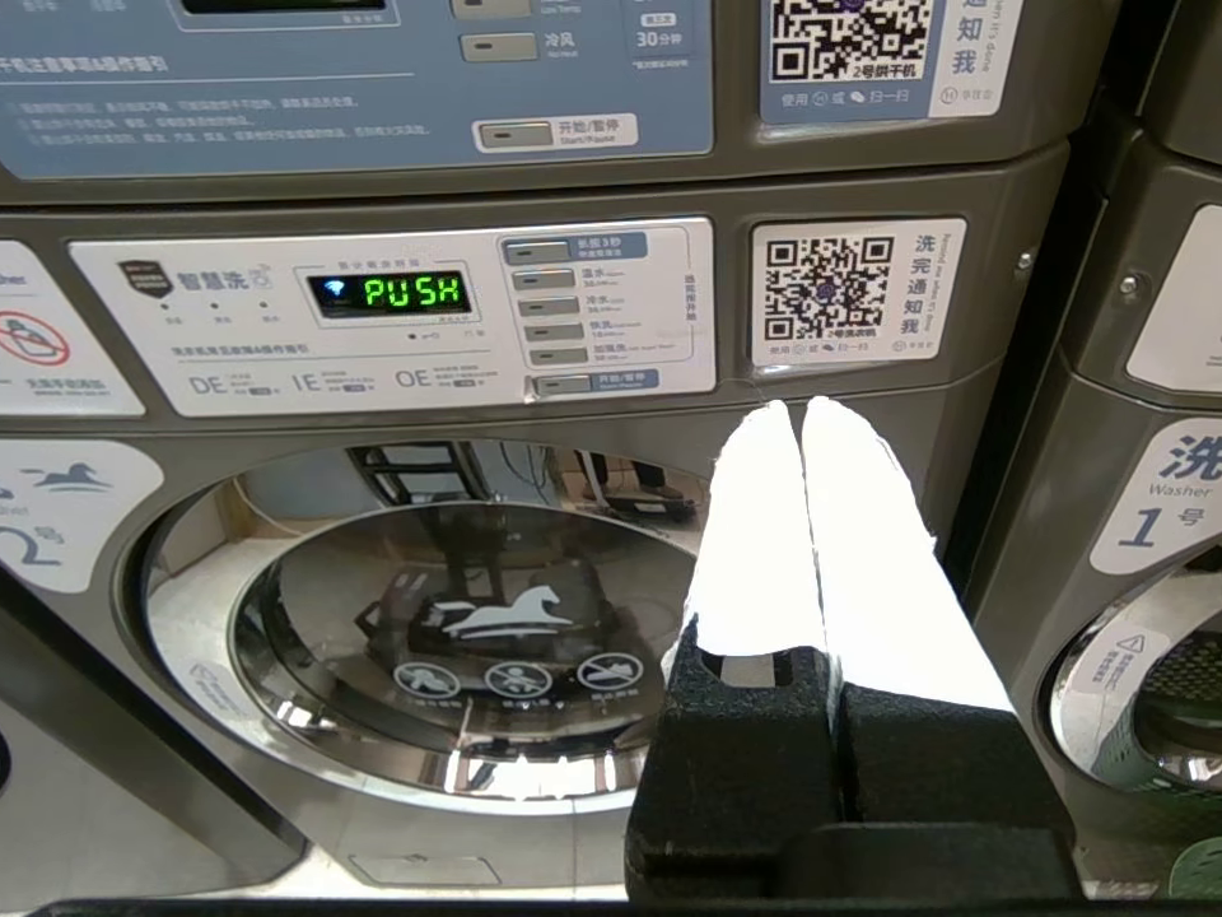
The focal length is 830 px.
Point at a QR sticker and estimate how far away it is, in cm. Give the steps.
Location: (843, 40)
Edges: (772, 41), (929, 41)
Size in pixels = 929 - 772 = 157 px
True size ≈ 6.1 cm
Depth = focal length · true size / size in pixels = 830 · 6.1 / 157 = 32.2 cm
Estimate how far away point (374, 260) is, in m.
0.361
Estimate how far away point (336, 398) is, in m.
0.417
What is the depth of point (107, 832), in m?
0.861
